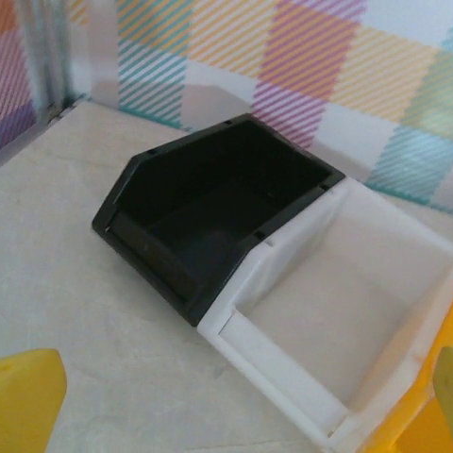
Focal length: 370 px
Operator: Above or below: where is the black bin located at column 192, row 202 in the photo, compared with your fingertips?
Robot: above
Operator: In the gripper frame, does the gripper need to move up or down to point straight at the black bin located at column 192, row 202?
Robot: down
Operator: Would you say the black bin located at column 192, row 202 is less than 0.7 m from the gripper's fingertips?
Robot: yes
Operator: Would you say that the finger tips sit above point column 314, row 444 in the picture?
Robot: yes
